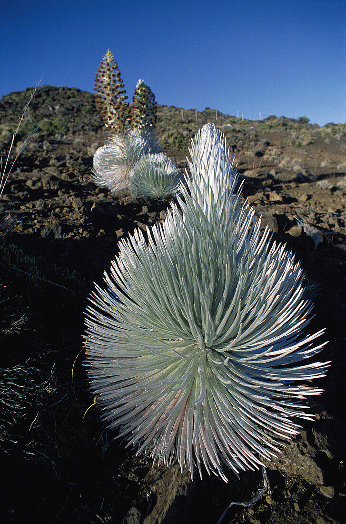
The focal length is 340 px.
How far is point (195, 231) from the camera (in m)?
1.063
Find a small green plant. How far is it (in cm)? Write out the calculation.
Location: (155, 177)
Opposite edges: (130, 176), (179, 178)
Apparent span = sqrt((179 - 130)^2 + (178 - 176)^2) = 49 px
Physical span: about 42.0 cm
Distance from the camera = focal length * physical span / apparent span = 340 * 42.0 / 49 = 291.4 cm
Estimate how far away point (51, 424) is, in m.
1.097
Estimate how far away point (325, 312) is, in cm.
166.5
